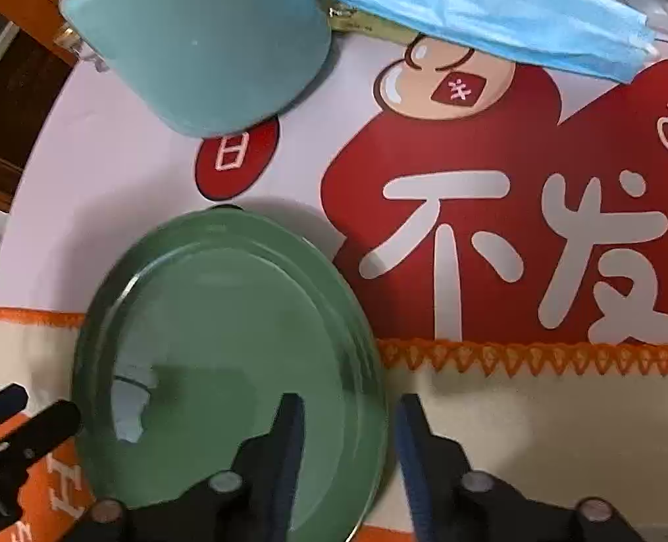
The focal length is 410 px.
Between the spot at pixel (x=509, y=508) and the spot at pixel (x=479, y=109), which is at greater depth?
spot at pixel (x=479, y=109)
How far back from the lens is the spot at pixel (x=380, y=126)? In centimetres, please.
19
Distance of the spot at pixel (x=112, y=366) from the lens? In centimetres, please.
19
